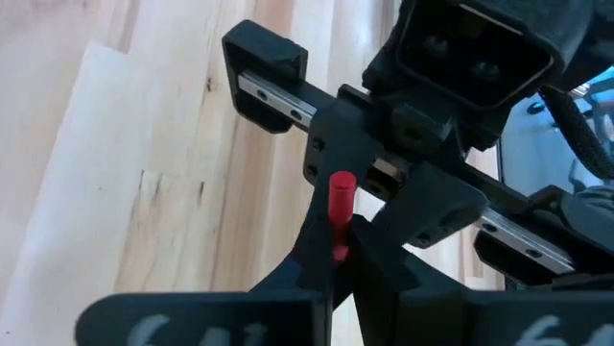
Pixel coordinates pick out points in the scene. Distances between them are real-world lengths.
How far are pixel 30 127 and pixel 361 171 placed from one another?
174 mm

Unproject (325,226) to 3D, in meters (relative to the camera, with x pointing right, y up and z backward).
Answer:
(0.005, -0.015, -0.094)

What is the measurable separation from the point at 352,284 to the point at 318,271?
0.030m

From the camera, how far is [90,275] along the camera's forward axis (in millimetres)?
166

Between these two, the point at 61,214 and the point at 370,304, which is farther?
the point at 61,214

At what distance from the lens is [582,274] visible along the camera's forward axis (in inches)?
4.95

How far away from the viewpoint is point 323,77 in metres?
0.287

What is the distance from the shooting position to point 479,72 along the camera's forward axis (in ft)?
0.369

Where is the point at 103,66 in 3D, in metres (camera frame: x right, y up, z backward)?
(-0.125, 0.066, -0.186)

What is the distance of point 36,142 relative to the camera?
163 millimetres

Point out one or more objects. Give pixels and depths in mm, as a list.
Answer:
- red crayon (338, 213): 95 mm

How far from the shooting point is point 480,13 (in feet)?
0.307

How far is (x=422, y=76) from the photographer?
124mm

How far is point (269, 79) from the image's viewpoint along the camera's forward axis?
0.493 feet

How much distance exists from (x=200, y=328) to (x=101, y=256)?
171 mm

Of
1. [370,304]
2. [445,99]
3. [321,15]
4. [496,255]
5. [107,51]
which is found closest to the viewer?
[370,304]

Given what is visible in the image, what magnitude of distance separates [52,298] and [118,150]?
84 mm

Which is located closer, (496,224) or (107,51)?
(496,224)
